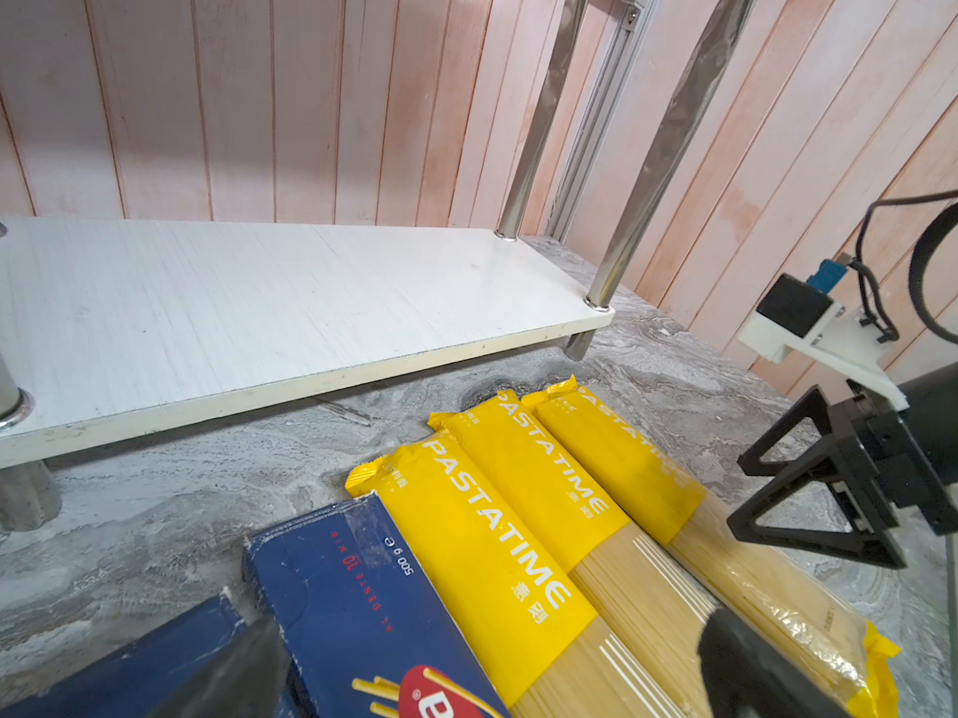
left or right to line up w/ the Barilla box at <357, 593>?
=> Left.
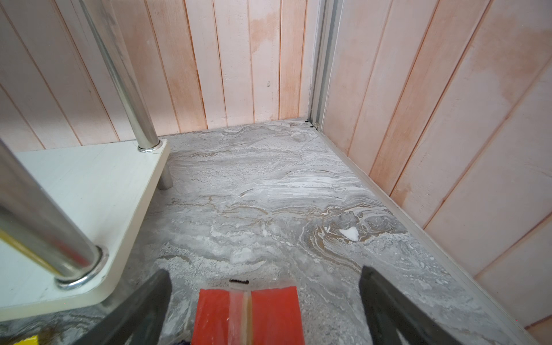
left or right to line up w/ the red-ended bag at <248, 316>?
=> Left.
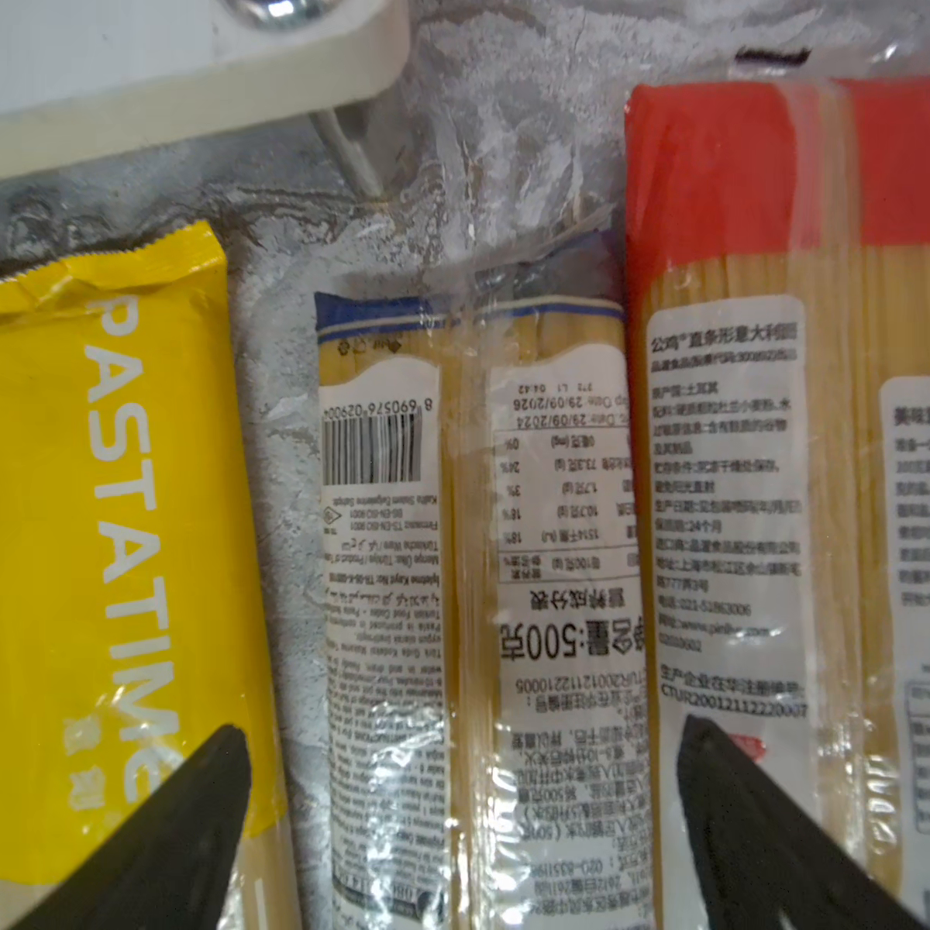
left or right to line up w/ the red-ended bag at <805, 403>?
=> Right.
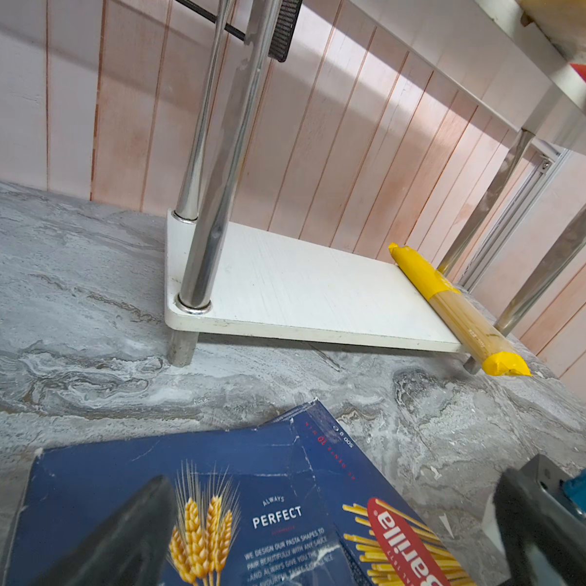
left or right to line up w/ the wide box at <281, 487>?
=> Left.
